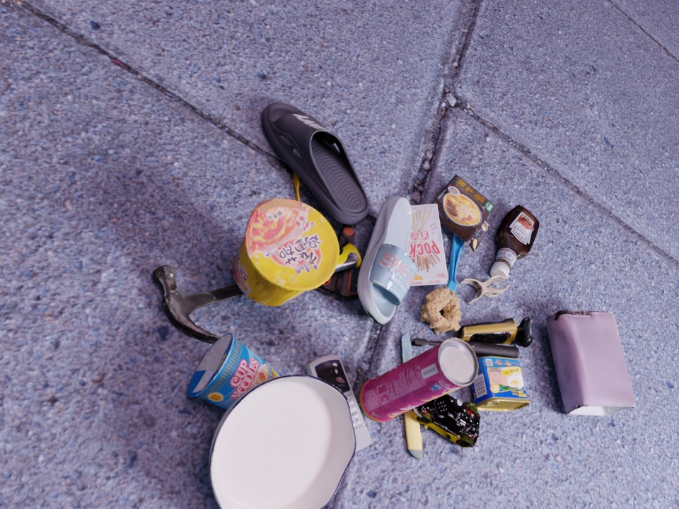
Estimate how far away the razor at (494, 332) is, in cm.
120.6
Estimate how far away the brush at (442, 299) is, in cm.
121.7
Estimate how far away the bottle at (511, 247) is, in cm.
135.1
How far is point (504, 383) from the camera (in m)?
1.12
